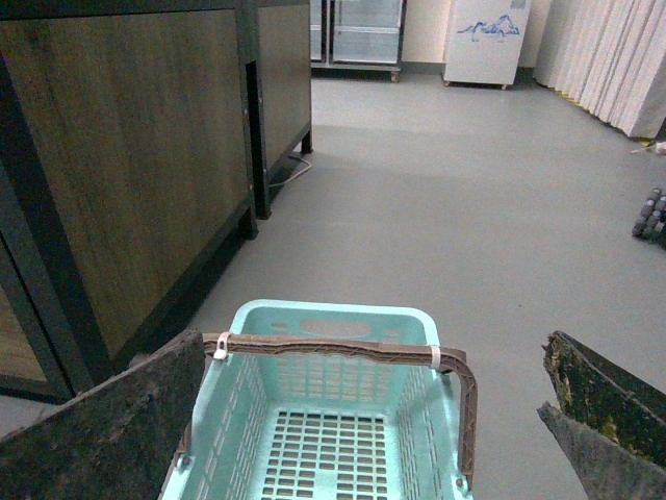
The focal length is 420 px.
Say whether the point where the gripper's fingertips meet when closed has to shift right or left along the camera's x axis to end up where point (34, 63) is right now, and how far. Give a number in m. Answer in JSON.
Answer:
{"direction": "left", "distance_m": 0.323}

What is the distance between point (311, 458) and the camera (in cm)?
60.8

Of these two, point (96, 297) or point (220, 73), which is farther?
point (220, 73)

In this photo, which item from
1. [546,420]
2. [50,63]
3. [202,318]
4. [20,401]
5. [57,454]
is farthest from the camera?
[202,318]

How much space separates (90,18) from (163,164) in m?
0.236

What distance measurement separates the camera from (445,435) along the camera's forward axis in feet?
1.403

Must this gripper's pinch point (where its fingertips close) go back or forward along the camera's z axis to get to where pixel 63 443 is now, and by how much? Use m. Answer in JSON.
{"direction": "back", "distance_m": 0.039}

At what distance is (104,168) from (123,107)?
0.313ft

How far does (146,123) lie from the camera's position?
0.637 m

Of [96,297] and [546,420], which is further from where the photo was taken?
[96,297]

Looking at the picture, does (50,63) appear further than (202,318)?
No

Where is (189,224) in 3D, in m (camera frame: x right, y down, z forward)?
(-0.278, -0.062, 0.810)

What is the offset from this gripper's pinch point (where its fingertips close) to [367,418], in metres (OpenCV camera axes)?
(0.048, 0.238, 0.562)

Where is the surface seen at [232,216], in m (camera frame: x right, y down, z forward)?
(-0.250, -0.100, 1.045)

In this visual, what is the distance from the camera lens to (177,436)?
3.51 inches

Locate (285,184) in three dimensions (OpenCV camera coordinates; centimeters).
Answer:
(-17.0, -26.0, 152.1)

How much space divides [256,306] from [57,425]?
55.2 cm

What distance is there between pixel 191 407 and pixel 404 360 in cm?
31.2

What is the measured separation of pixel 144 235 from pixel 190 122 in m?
0.259

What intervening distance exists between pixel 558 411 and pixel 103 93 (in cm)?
61.5

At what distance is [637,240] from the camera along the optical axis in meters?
1.172

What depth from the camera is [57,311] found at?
0.502 m

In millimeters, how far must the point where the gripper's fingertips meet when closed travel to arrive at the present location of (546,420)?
56

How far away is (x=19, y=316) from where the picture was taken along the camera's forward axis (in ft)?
1.702

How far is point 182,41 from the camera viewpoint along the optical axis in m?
0.730

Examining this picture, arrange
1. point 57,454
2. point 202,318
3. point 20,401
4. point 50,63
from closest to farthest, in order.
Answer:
point 57,454 < point 50,63 < point 20,401 < point 202,318

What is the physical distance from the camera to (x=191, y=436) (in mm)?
405
